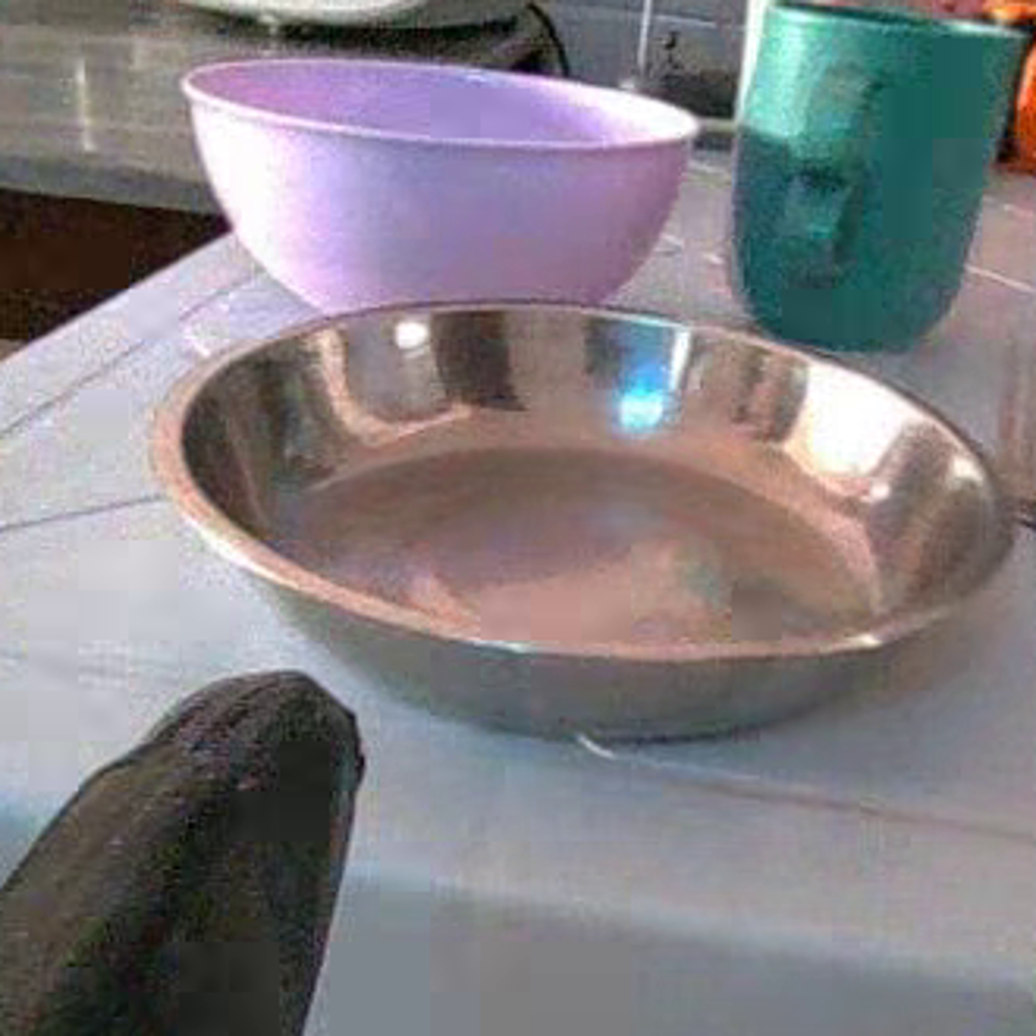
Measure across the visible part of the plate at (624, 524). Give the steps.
True size ≈ 13.5 cm
Edges: (170, 495), (1006, 550)
Size in pixels = √((1006 - 170)² + (550 - 495)²) = 838 px
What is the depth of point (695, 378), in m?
0.29
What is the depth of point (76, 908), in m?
0.07
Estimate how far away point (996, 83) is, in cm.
36.3
